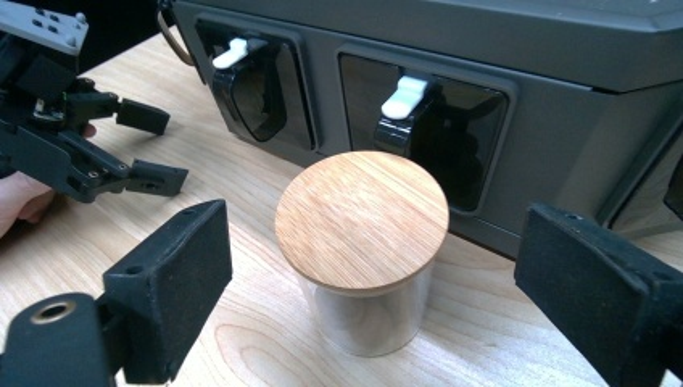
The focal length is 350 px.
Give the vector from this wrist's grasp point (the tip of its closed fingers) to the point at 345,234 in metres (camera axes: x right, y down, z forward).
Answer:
(-0.007, 0.009, 0.018)

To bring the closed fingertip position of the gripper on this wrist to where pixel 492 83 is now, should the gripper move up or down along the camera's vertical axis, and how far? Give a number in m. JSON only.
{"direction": "up", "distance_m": 0.048}

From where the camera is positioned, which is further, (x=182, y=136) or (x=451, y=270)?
(x=182, y=136)

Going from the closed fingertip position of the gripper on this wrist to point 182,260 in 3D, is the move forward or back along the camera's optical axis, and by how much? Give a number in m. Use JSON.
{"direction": "back", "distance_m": 0.041}

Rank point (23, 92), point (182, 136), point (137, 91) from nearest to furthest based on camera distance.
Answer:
point (23, 92)
point (182, 136)
point (137, 91)

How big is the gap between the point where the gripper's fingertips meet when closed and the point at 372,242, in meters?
0.018

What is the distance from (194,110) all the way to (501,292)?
318 millimetres

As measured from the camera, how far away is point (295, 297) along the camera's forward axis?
20.8 cm

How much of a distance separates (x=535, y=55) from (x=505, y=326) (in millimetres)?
136

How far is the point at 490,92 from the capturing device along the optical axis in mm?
134

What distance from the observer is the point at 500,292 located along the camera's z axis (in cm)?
19.7

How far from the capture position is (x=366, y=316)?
138mm

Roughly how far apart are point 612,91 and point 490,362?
0.133 metres

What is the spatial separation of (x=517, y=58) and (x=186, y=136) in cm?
28.9

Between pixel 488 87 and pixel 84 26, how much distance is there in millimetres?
259

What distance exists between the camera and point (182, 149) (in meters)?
0.314

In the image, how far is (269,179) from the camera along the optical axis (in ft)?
0.904

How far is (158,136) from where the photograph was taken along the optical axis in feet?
1.084

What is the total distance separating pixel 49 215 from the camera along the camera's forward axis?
27.7 centimetres

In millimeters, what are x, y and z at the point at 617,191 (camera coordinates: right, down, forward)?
(124, -1, 155)

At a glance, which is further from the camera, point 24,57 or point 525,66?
point 24,57

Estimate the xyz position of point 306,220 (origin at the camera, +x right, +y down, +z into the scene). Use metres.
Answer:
(-0.013, 0.010, 0.137)

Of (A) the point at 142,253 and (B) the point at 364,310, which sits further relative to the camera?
(B) the point at 364,310

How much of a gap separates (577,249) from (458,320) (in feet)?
0.424

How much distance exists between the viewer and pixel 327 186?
147 millimetres

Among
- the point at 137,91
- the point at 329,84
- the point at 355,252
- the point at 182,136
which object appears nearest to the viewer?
the point at 355,252

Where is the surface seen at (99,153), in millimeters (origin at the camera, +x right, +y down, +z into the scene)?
(-158, -26, 227)
